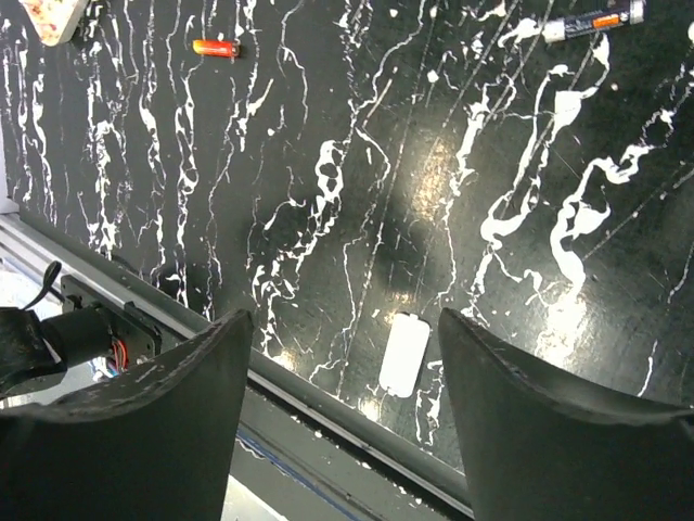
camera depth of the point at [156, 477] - 7.6 cm.
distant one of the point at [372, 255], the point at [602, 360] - The point at [372, 255].
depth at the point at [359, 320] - 32.8 cm.
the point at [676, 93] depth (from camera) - 20.2 cm.
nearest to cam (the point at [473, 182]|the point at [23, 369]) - The point at [473, 182].
